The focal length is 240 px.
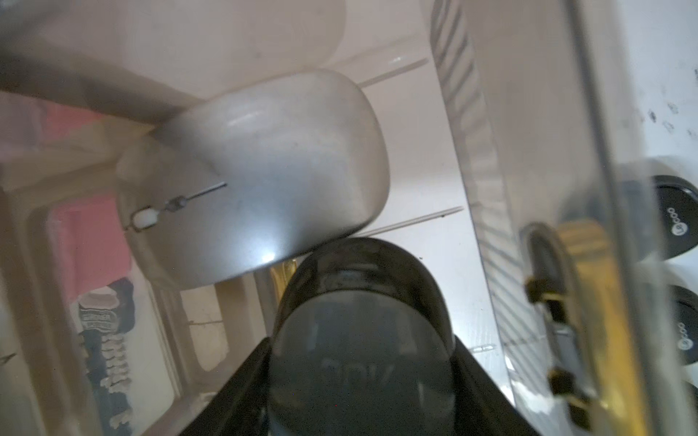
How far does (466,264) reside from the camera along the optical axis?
0.793 feet

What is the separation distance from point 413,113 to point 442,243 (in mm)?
123

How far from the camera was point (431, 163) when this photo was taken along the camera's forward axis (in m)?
0.239

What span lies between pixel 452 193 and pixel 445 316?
179 mm

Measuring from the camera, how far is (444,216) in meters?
0.242

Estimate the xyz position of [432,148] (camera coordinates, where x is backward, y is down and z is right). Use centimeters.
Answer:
(-23.8, -6.0, 7.7)

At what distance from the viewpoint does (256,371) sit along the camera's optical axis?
0.226ft

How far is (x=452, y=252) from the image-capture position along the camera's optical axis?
9.57 inches

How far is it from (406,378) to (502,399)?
0.074ft

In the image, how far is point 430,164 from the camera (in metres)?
0.239

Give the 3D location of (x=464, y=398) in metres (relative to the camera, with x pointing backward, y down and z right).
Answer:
(-0.064, 0.045, 0.029)

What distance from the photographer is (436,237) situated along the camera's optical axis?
0.245 meters

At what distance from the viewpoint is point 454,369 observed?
0.073m
